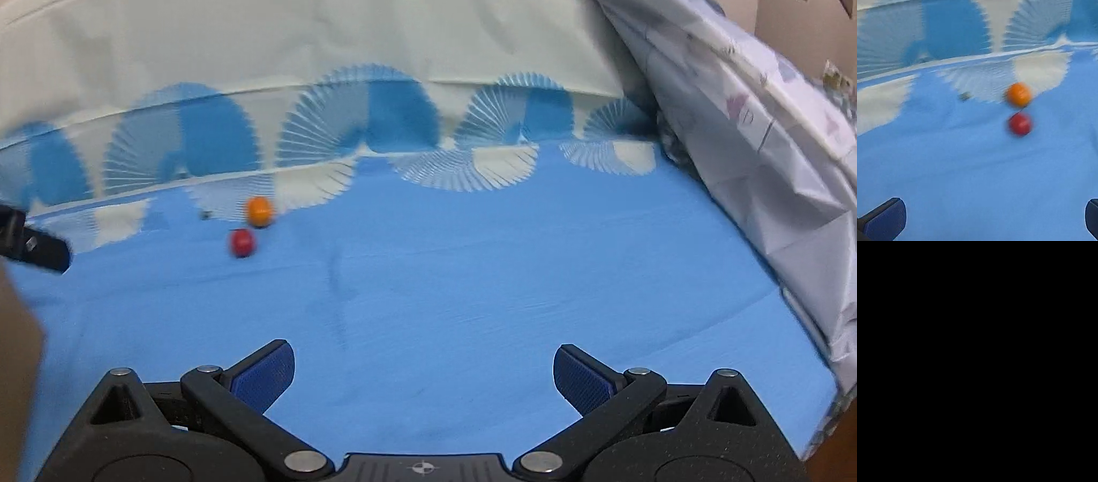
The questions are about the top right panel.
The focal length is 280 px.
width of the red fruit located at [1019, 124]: 3.6cm
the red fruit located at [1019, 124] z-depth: 39.4cm
